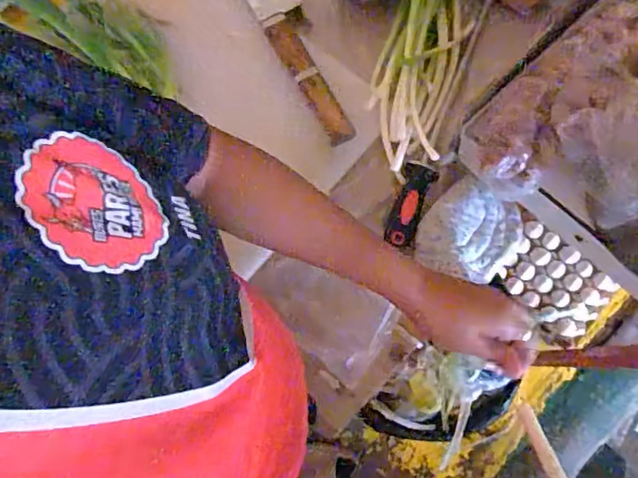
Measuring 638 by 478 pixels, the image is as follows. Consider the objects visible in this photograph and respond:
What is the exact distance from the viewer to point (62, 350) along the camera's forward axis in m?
0.234

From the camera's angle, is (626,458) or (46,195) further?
(626,458)

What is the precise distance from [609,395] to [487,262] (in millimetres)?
1001

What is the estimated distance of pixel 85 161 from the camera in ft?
0.891

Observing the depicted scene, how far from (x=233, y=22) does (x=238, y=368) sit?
0.555 metres

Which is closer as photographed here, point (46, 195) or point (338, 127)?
point (46, 195)

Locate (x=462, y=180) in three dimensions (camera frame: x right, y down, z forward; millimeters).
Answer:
(173, -70, 645)

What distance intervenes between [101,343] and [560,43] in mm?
564

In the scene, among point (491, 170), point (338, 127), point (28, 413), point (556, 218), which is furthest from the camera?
point (338, 127)

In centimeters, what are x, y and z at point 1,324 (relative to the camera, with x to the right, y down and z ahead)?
(-13.1, 3.5, 22.0)

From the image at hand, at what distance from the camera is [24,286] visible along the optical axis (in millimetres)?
229

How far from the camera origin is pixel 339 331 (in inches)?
25.04

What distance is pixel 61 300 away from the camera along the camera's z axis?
0.238 meters

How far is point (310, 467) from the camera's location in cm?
136.5

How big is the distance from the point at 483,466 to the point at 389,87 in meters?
1.031

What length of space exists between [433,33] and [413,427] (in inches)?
26.48

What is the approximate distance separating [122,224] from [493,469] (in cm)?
130.3

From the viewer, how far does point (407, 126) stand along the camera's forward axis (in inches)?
26.62

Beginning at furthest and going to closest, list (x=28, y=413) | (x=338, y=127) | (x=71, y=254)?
(x=338, y=127)
(x=71, y=254)
(x=28, y=413)

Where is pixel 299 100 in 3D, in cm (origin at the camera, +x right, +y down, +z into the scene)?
(-2.4, -17.5, 67.5)

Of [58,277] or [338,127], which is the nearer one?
[58,277]

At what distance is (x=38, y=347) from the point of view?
0.227m

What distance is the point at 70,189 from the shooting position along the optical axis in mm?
256
